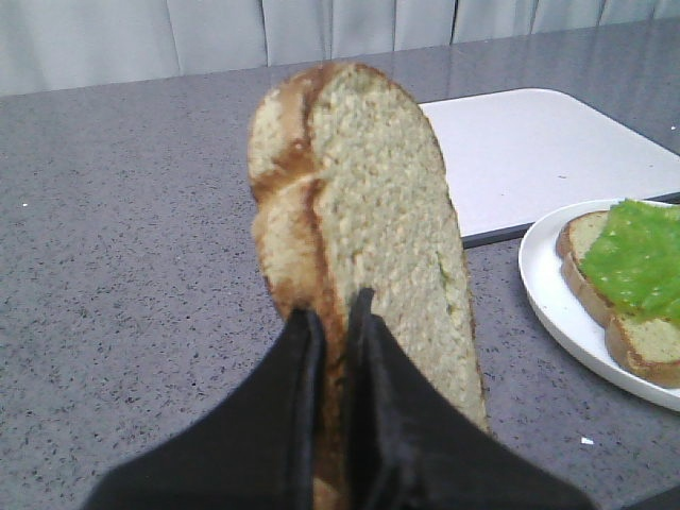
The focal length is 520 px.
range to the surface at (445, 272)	162 mm
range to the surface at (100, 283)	351 mm
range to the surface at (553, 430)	258 mm
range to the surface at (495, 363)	292 mm
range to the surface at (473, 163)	472 mm
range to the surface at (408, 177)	153 mm
